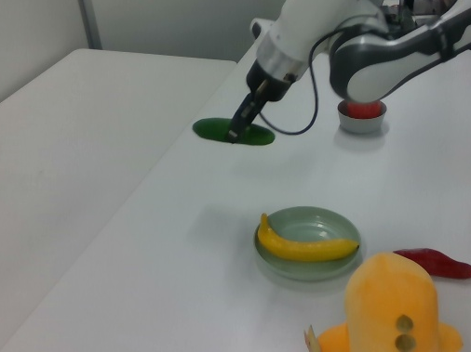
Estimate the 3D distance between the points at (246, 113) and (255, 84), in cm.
5.2
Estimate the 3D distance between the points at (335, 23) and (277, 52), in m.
0.098
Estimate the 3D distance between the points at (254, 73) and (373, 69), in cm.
21.8
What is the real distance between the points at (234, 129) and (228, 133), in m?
0.034
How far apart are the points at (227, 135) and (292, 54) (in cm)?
21.7
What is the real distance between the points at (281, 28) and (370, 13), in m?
0.136
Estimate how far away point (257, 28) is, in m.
0.951
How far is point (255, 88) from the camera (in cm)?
95.5
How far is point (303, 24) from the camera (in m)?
0.844
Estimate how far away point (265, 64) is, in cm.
91.4
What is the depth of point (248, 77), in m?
0.966
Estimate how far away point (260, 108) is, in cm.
99.4
